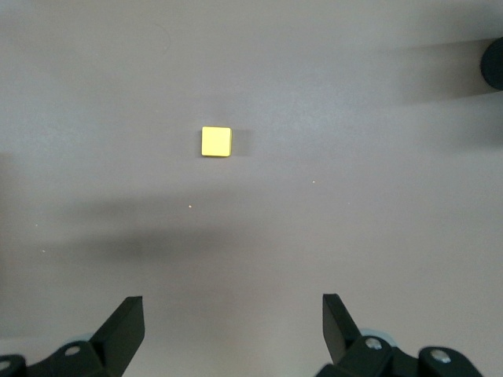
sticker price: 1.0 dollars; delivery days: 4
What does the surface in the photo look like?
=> It is a plain, smooth grey surface with some soft shadows and faint reflections.
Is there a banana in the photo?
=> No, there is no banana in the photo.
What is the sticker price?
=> 1.0 dollars
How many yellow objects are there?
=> There is one yellow object.
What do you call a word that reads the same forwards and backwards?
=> A word that reads the same in both directions is called a palindrome.
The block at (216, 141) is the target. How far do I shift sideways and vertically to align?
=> 50 mm to the left / 100 mm up.
